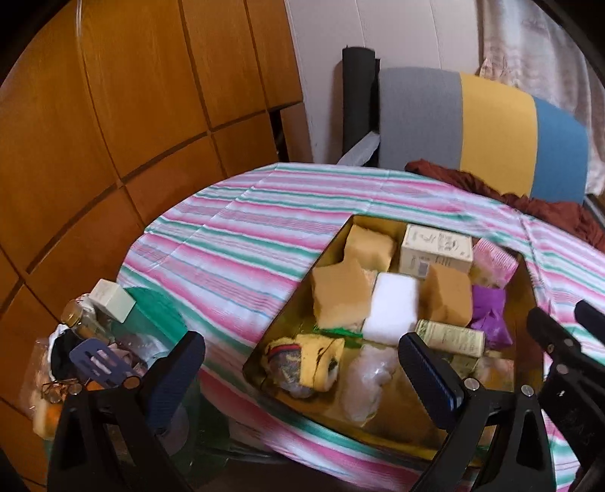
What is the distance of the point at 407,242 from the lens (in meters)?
0.273

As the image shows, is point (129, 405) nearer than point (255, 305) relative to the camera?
Yes

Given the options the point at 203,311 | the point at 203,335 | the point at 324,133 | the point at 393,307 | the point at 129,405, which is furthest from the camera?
the point at 324,133

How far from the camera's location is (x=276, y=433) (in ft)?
0.614

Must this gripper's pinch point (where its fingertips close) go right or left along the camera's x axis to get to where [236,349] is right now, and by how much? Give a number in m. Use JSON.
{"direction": "left", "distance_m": 0.077}

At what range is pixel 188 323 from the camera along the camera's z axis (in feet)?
0.982

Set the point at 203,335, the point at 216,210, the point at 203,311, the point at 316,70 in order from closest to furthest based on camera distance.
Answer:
1. the point at 203,335
2. the point at 203,311
3. the point at 216,210
4. the point at 316,70

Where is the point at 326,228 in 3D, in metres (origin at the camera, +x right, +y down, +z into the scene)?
(0.047, -0.064, 0.406)

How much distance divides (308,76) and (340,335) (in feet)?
4.734

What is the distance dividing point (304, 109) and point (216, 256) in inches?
48.54

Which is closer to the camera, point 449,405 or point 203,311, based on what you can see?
point 449,405

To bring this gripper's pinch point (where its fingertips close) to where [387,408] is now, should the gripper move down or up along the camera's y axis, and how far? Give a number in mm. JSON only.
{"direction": "down", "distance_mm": 102}

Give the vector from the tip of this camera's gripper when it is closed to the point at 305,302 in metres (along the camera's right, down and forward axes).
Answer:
(0.007, 0.008, 0.134)

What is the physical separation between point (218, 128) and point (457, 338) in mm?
934

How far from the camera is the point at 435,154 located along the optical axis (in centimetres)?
79.3

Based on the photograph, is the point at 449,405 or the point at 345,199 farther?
the point at 345,199

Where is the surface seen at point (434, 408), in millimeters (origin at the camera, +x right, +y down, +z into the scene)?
(51, 55, 65)

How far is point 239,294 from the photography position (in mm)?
326

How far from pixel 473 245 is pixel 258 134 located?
0.992 m

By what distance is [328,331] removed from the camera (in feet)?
0.778

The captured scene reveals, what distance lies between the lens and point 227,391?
0.736ft

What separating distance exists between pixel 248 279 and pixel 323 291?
15.8 cm

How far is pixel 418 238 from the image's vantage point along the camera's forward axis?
0.892ft

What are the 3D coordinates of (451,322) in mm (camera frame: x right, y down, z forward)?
(143, 54, 180)

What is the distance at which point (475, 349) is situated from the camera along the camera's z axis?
15.5 centimetres

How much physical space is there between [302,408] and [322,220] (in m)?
0.325

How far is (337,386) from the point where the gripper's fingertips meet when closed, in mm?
117
